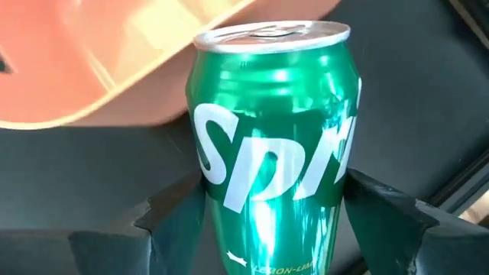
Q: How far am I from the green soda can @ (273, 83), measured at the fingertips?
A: That's about 5.3 centimeters.
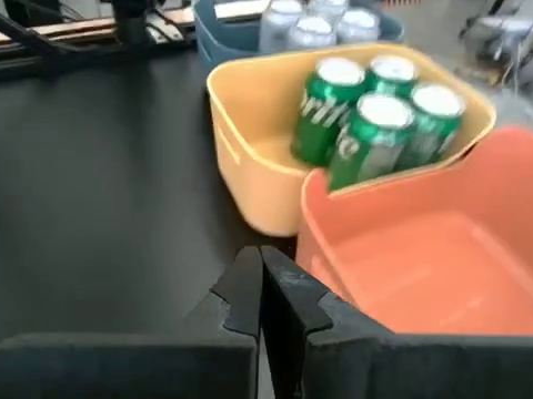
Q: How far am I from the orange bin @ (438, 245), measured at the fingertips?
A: That's about 35.8 centimeters.
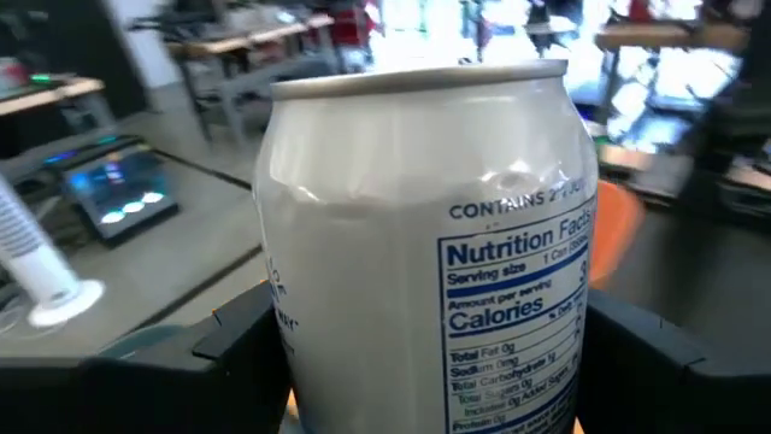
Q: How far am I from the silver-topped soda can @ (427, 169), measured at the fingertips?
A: That's about 6.0 centimeters.
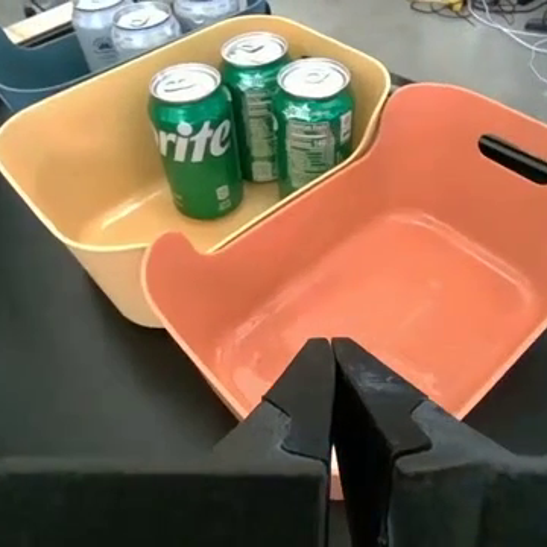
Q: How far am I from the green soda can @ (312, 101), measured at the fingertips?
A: That's about 28.6 centimeters.
